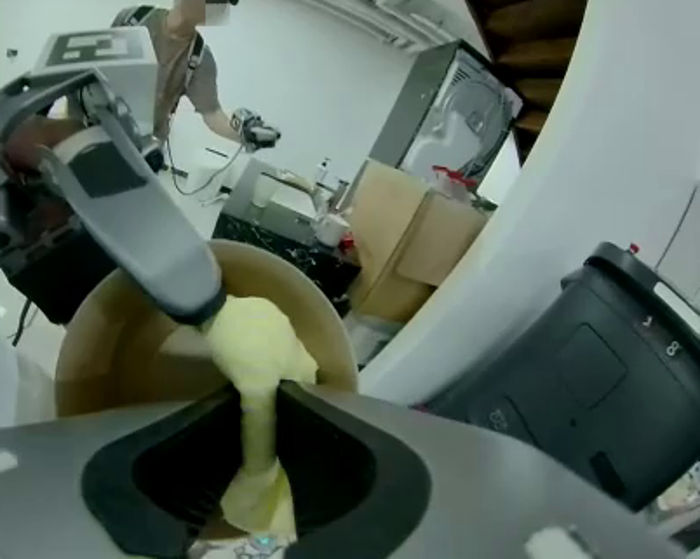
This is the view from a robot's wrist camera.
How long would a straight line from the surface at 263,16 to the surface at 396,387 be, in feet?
around 11.6 feet
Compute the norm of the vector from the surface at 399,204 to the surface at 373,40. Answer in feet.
around 9.7 feet
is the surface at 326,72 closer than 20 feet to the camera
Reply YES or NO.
YES
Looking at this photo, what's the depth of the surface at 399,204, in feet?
around 2.8 feet
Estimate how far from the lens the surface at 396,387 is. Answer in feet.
around 3.3 feet
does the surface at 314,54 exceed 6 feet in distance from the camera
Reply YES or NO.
YES
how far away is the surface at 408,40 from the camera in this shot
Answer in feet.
around 7.7 feet
